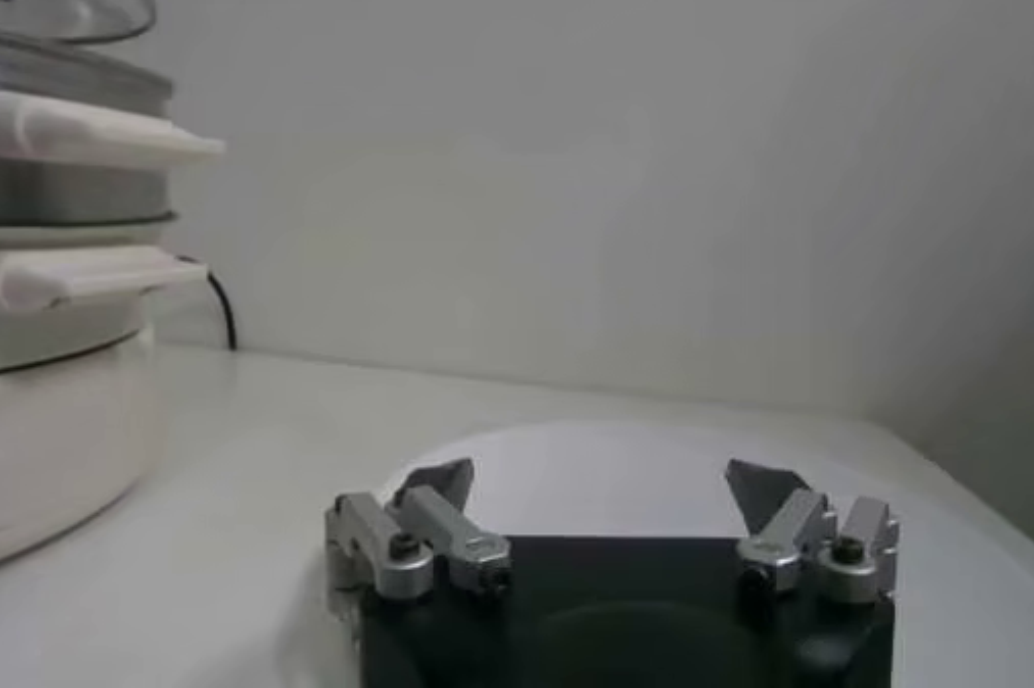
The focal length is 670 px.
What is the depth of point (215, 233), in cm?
63.6
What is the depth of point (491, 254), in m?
0.624
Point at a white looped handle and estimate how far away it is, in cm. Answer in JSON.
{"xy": [35, 127], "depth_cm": 24.2}
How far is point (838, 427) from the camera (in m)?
0.604
